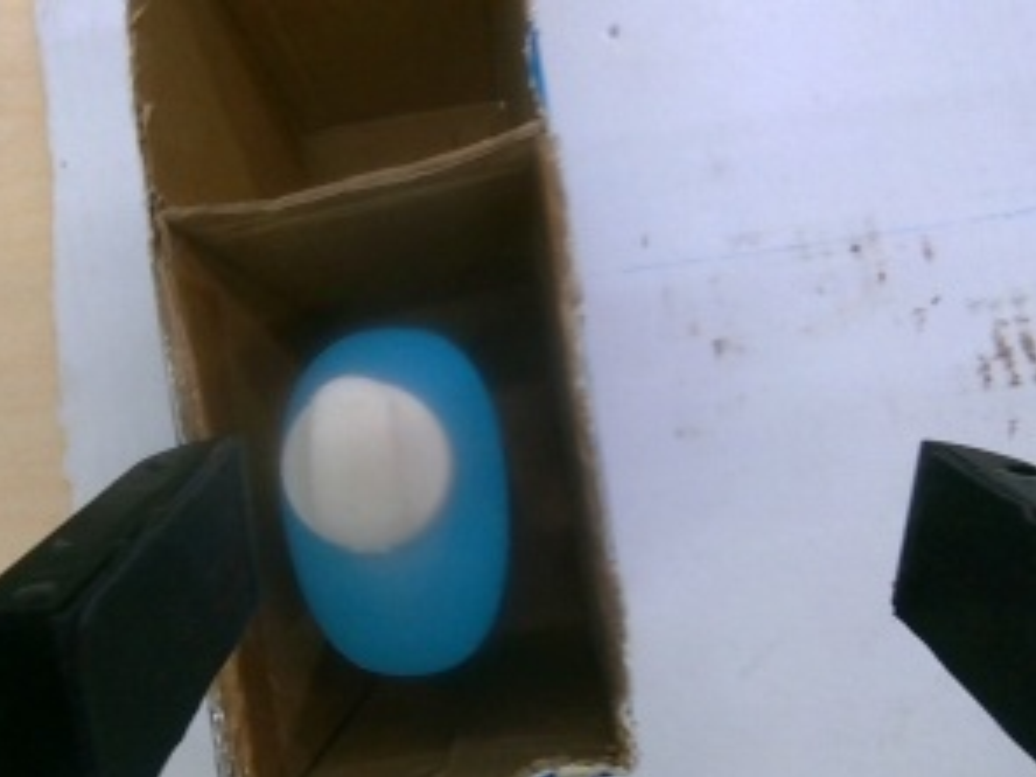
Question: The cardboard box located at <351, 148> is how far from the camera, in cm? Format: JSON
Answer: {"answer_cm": 34.9}

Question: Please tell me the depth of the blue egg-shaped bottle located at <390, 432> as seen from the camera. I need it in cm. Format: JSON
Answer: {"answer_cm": 14.3}

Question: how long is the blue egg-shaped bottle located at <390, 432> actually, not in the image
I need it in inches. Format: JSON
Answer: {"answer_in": 3.2}

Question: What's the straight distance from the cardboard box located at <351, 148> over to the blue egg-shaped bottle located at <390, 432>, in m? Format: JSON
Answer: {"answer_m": 0.248}

